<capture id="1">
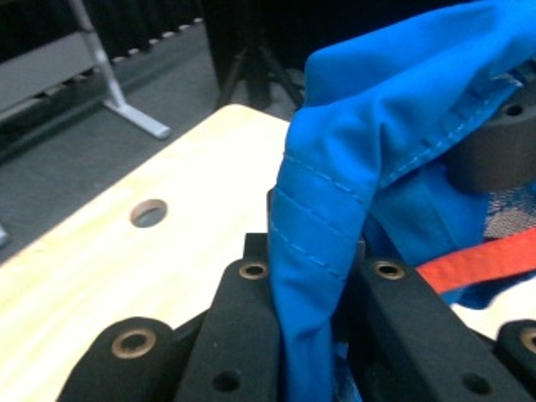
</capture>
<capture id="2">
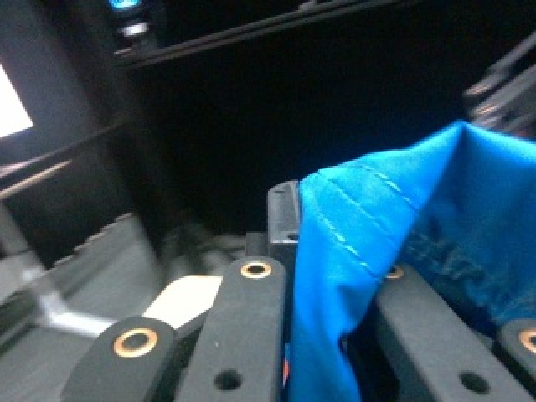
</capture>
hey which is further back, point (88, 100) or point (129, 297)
point (129, 297)
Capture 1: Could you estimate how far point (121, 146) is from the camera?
63.0 inches
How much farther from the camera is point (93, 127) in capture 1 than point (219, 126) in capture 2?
15.7 inches
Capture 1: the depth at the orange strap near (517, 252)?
3.4 inches
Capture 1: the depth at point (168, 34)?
92.8 inches
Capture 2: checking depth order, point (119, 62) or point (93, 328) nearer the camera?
point (119, 62)
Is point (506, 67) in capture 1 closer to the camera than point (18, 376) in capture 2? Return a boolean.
true
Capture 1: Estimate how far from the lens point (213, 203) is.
18.3 inches
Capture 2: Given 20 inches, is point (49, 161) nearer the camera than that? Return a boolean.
false
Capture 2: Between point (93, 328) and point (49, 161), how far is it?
30.8 inches
